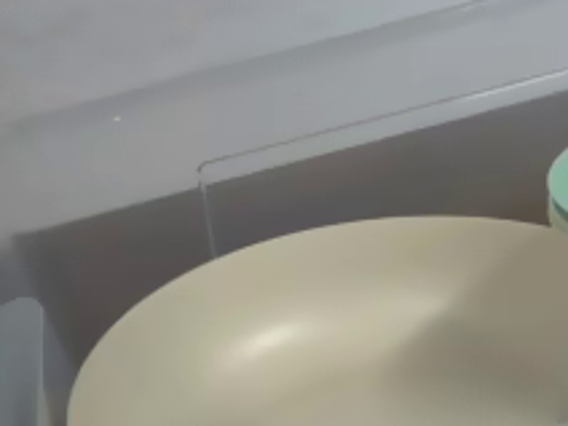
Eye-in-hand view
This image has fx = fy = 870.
> Depth check: which is nearer the camera, the spot at (199,239) or the plate @ (395,381)?
Closer: the plate @ (395,381)
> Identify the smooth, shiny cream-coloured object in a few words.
A round plate or shallow dish.
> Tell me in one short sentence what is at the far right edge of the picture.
It is part of a rounded object with a mint-green top.
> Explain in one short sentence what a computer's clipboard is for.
It temporarily holds copied or cut content so it can be pasted elsewhere.
> Is the spot at (33,76) further away from the camera than the spot at (194,162)?
Yes.
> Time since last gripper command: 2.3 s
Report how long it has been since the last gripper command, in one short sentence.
It has been 2.3 s since the last gripper command.
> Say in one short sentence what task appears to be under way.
The task isn't clear, but it may involve handling the dishware.
> Figure out whether the spot at (22,111) or the spot at (288,60) is nearer the camera.
The spot at (288,60), I think.
